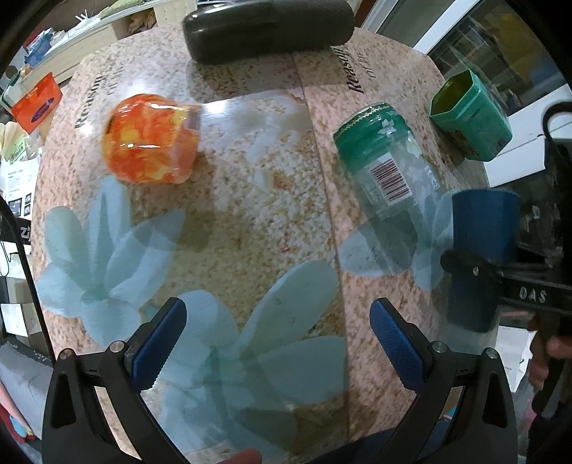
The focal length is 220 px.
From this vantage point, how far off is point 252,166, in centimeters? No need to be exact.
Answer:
It's roughly 17 cm from the lens.
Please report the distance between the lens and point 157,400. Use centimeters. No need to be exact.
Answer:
Around 13 cm.
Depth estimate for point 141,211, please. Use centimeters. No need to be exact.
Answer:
15 cm, roughly.
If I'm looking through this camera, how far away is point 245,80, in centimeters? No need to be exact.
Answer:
It's roughly 18 cm from the lens.
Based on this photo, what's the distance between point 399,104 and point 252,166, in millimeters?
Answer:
It's about 209 mm.
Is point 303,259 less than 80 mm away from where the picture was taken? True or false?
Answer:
false
